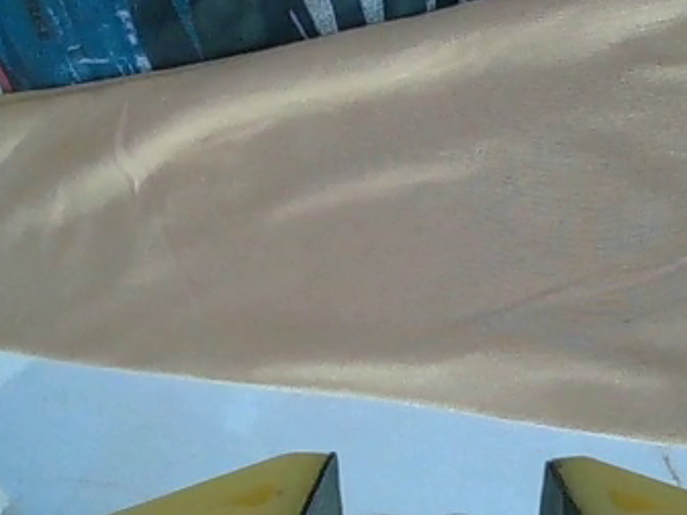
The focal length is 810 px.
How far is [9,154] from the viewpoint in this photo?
0.910 feet

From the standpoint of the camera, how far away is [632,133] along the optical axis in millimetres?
157

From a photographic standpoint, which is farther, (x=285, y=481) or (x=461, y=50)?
(x=461, y=50)

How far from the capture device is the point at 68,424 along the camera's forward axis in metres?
0.377

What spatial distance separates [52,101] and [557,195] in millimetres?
158

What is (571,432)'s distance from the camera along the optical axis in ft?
0.695

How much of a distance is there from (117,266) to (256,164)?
88 millimetres

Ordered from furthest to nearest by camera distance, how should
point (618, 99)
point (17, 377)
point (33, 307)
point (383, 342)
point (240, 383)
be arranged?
point (17, 377), point (33, 307), point (240, 383), point (383, 342), point (618, 99)

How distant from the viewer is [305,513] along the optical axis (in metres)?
0.078

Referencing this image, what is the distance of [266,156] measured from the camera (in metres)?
0.215

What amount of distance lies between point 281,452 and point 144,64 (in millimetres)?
145

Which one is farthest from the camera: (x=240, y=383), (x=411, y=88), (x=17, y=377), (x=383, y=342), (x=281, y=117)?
(x=17, y=377)

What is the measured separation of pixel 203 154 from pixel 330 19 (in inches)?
2.51

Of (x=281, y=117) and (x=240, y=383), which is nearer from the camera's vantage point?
(x=281, y=117)

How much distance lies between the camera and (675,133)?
0.498 ft

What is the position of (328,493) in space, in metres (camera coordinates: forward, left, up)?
(0.090, 0.001, -0.026)

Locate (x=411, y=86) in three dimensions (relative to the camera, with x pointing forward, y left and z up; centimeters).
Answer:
(17.8, -1.5, 3.8)

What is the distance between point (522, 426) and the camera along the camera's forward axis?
0.722 feet

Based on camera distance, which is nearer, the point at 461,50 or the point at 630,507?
the point at 630,507

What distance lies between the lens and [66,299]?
31.4cm

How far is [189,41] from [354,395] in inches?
4.57

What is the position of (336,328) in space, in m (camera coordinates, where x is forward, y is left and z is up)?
(0.240, 0.002, -0.020)

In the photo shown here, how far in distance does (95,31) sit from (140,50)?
0.016m
